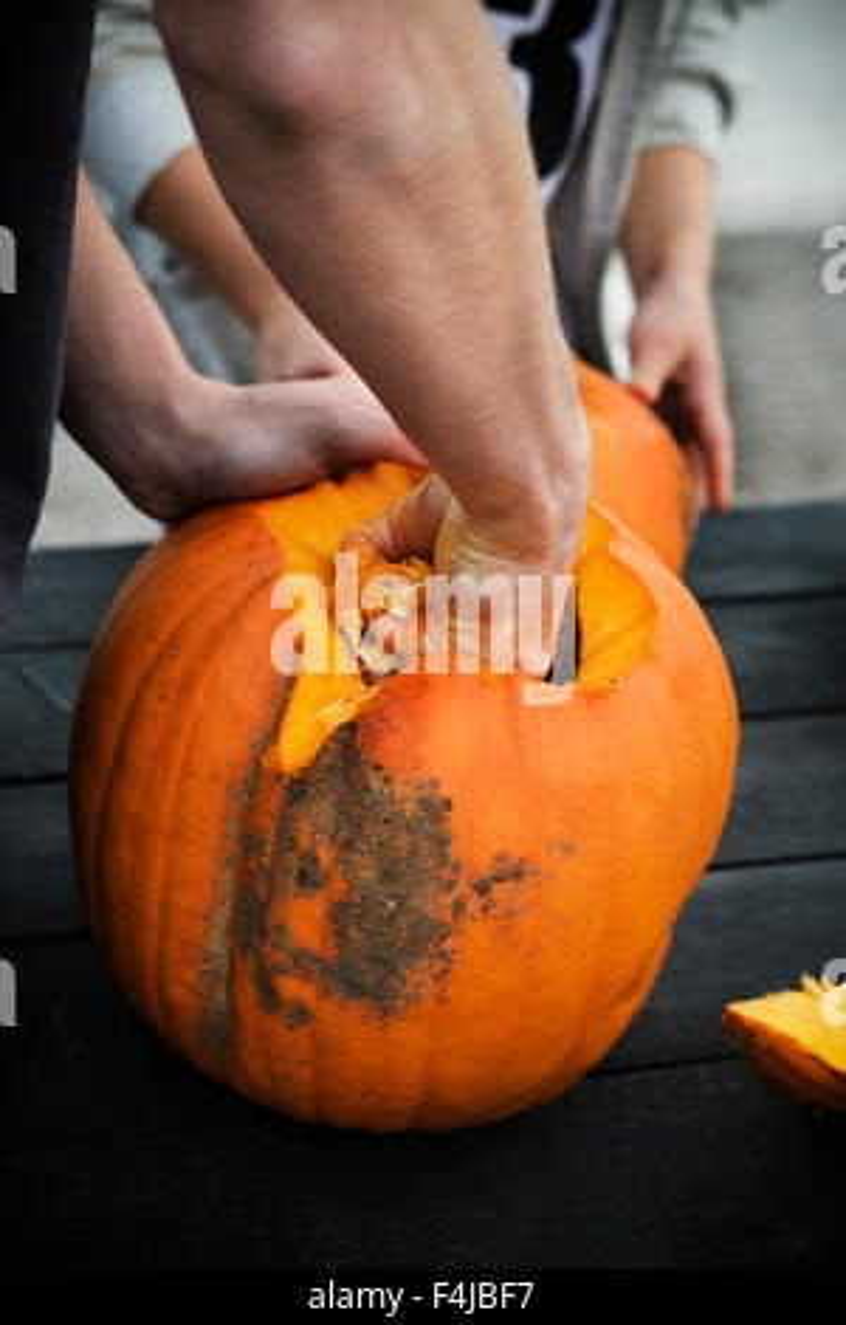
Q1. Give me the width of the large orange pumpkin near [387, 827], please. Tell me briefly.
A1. Approximately 30.7 cm.

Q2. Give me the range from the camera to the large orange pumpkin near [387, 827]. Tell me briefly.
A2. It's roughly 80.6 cm from the lens.

